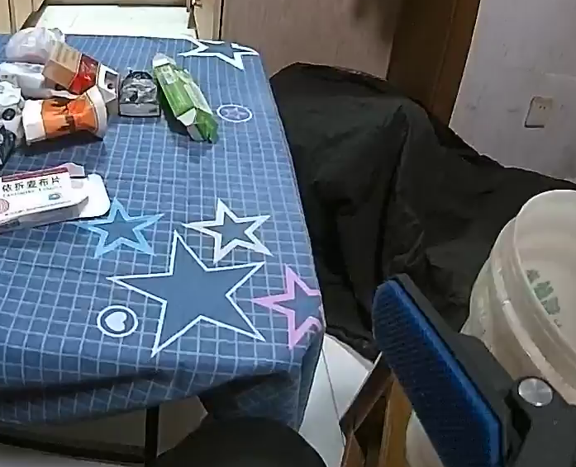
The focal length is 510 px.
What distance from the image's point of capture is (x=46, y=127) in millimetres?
429

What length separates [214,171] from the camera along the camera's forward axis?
48.5 centimetres

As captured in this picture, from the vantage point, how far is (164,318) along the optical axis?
0.34m

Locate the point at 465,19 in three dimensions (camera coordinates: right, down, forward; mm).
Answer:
(447, -478, 1079)

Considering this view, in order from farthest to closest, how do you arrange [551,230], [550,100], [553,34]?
1. [550,100]
2. [553,34]
3. [551,230]

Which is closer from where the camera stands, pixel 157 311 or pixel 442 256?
pixel 157 311

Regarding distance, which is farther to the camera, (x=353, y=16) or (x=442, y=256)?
(x=353, y=16)

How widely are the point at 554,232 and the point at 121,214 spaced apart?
42.0 centimetres

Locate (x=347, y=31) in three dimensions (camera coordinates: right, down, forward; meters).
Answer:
(0.185, -0.551, 1.336)

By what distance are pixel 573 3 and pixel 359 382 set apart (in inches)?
42.49

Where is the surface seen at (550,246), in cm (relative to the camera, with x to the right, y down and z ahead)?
(27.8, 2.4, 48.1)

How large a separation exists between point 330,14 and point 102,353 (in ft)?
3.98

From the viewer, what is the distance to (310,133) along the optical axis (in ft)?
3.48

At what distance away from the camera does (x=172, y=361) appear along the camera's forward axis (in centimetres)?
31.9

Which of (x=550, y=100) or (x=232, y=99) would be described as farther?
(x=550, y=100)

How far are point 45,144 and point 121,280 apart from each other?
0.21 metres

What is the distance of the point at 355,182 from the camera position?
103.8cm

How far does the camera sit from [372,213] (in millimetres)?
1062

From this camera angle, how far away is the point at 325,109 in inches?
42.80

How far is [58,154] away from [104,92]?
9.8 centimetres

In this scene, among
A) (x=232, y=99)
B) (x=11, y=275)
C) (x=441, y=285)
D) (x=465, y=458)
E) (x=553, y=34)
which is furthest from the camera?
(x=553, y=34)

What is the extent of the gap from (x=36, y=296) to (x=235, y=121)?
0.32 m

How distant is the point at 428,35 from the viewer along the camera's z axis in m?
1.21
